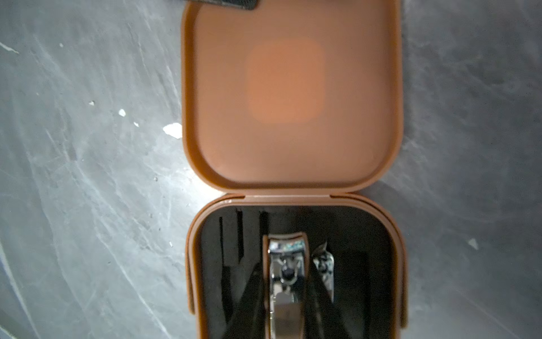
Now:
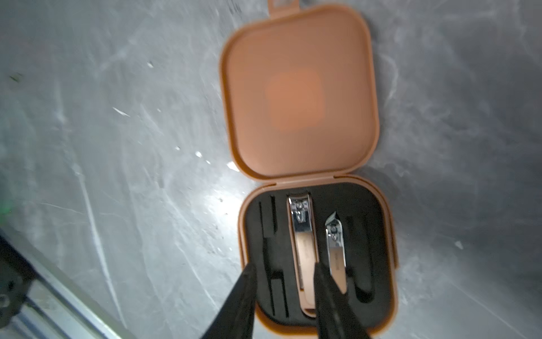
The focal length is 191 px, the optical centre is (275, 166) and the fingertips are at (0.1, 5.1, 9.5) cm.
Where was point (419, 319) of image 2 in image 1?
[414, 334]
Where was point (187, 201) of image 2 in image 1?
[110, 179]
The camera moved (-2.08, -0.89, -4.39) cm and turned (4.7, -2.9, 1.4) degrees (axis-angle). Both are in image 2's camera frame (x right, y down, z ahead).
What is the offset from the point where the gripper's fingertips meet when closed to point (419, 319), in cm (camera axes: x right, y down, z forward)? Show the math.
Same point in image 1: (414, 334)
Lens distortion: small
With the camera's turn undone = (414, 334) rotated by (-4.7, 2.9, -1.4) degrees = (447, 368)
Disparity in y = 368 − 319 = 49 px
Pixels from centre = 368 − 166 = 202 px
Depth = (focal length × move down − pixels from centre × move ahead) ÷ disparity = (191 × (-0.89) − 202 × (-4.39)) ÷ 49 = (-169.99 − (-886.78)) ÷ 49 = 716.79 ÷ 49 = 14.6 cm
Right of the camera ≈ 11.1 cm
Down from the camera ≈ 11.0 cm
From the fingertips = (right, down, depth) − fingertips = (11.1, 11.0, 14.6) − (0.1, 5.1, 9.5) = (11.0, 5.9, 5.1) cm
Between the fingers? no
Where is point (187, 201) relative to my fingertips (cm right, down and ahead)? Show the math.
Same point in image 1: (110, 179)
Lens distortion: small
With the camera's turn undone = (110, 179) rotated by (-4.7, 2.9, -1.4) degrees = (125, 198)
Disparity in x = 125 − 187 = -62 px
Pixels from centre = 125 − 275 = -150 px
Depth = (focal length × move right − pixels from centre × move ahead) ÷ disparity = (191 × (-2.08) − (-150) × (-4.39)) ÷ (-62) = (-397.28 − 658.5) ÷ (-62) = -1055.78 ÷ (-62) = 17.0 cm
Right of the camera = (x − centre x) × depth ÷ focal length = (187 − 275) × 17.0 ÷ 191 = -7.8 cm
Down from the camera = (y − centre y) × depth ÷ focal length = (201 − 166) × 17.0 ÷ 191 = 3.1 cm
From the fingertips = (right, down, depth) − fingertips = (-7.8, 3.1, 17.0) − (0.1, 5.1, 9.5) = (-7.9, -2.0, 7.5) cm
Between the fingers? no
